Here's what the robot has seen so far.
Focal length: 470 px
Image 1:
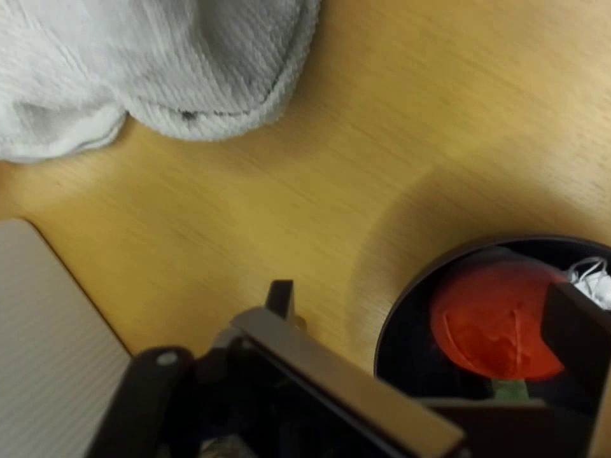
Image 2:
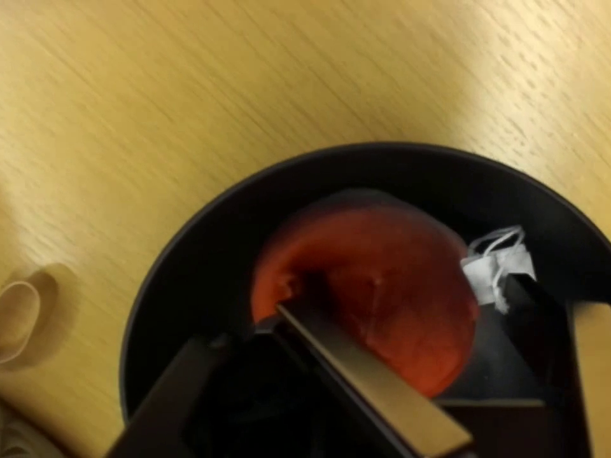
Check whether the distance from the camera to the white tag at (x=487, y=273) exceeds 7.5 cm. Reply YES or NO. YES
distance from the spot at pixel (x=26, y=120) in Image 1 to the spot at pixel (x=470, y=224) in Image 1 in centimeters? 30.7
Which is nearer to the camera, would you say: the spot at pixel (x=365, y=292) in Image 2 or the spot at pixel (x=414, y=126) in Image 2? spot at pixel (x=365, y=292) in Image 2
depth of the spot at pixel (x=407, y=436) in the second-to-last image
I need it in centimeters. 7.3
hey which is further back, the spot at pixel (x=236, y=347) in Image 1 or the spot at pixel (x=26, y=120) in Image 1 spot at pixel (x=26, y=120) in Image 1
